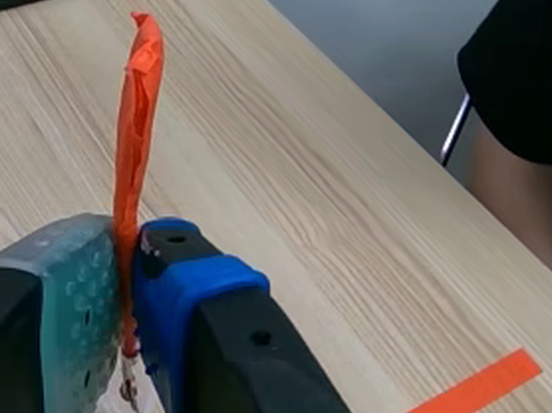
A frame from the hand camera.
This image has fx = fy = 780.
Q1. i need the depth for point (4, 147)
(in cm) Round it.
A1. Close to 59 centimetres.

Q2. Between point (366, 143) and point (404, 304), which is further from where the shot was taken?
A2. Point (366, 143) lies farther out.

Q3. How far does the camera sit from point (318, 241) in cm? Round it.
A3. It's about 56 centimetres away.

Q4. Which is the more distant of point (447, 82) and point (511, 110)?
A4. Point (447, 82) is the farther one.

Q5. Give the depth of point (517, 243) relative to the camera. (in cm) Round it.
A5. 58 centimetres, roughly.

